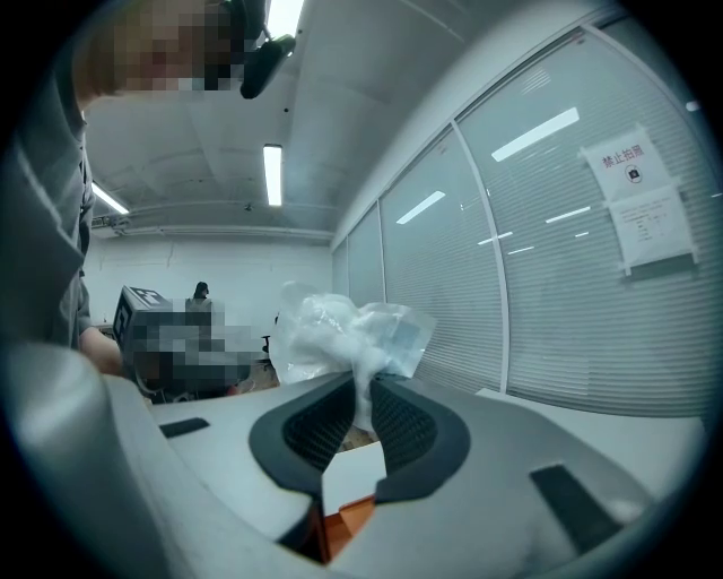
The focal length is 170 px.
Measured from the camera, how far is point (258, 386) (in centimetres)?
213.0

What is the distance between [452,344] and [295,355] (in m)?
1.078

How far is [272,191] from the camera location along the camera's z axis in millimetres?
2093

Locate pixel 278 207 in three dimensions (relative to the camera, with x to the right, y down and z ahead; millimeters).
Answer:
(-1641, -1590, 3030)

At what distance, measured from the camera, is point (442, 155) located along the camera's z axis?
3.114ft

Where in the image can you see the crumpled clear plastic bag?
[345,334]

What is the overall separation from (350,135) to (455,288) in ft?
8.273

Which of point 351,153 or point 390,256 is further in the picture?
point 351,153

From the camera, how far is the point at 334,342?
0.347ft

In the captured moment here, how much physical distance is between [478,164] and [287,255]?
142.31 inches

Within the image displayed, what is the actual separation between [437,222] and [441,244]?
0.162 m

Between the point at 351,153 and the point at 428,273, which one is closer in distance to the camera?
the point at 428,273

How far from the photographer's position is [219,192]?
8.771 feet

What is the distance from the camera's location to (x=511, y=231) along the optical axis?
24.55 inches

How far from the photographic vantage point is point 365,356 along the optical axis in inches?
4.04

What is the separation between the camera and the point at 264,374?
2.568m

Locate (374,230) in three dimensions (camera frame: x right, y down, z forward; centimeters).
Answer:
(15.3, -65.2, 188.4)

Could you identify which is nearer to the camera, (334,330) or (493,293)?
(334,330)
